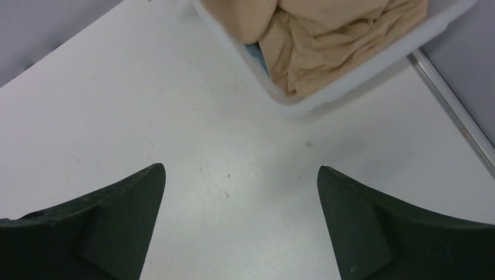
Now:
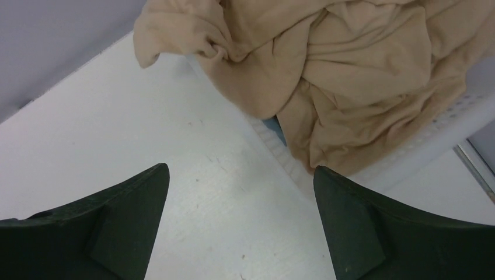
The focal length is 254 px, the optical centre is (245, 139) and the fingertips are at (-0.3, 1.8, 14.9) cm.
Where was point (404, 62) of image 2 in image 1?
out of view
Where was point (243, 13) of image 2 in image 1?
out of view
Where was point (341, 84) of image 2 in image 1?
[312, 8]
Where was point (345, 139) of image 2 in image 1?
[318, 63]
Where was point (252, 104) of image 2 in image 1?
[236, 29]
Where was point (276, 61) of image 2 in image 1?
out of view
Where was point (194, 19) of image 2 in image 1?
out of view
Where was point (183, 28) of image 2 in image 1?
out of view
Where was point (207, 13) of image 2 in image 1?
out of view
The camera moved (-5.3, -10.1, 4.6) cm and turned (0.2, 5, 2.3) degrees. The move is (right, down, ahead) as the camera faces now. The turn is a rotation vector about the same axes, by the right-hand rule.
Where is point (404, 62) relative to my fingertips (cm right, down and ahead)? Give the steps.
Same point in image 1: out of view, so can't triangulate
Depth ~ 24.5 cm
Right of the camera ~ 15.6 cm
Down from the camera ~ -7.6 cm
From the fingertips = (right, down, depth) - fingertips = (15.6, -7.6, 24.5) - (-0.3, 1.8, 14.9) = (15.9, -9.4, 9.6) cm
Between the fingers? no
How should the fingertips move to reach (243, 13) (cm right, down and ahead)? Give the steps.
Same point in image 1: out of view, so can't triangulate
Depth ~ 25.5 cm
Right of the camera ~ -0.2 cm
Down from the camera ~ -12.8 cm
From the fingertips = (right, down, depth) - fingertips = (-0.2, -12.8, 25.5) - (-0.3, 1.8, 14.9) = (0.1, -14.6, 10.6) cm
Between the fingers? no
